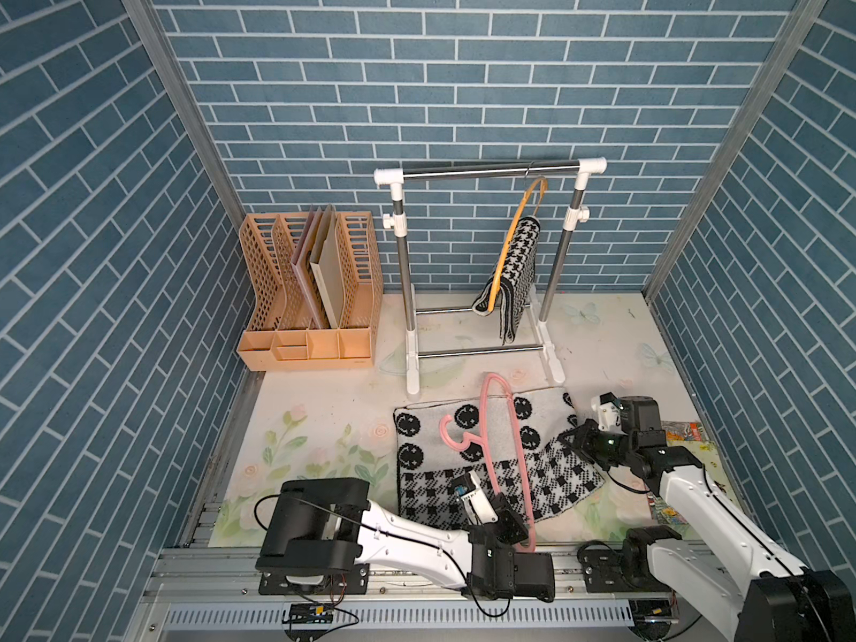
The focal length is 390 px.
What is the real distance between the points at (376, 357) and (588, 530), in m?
0.648
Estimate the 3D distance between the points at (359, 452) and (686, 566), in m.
0.648
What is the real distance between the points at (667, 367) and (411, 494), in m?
0.754
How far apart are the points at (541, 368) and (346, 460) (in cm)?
54.3
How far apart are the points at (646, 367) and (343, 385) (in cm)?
81.7
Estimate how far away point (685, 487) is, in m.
0.557
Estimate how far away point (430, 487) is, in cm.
83.5
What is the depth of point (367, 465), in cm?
88.8
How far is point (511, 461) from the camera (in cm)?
87.0
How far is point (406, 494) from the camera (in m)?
0.821
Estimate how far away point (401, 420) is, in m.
0.917
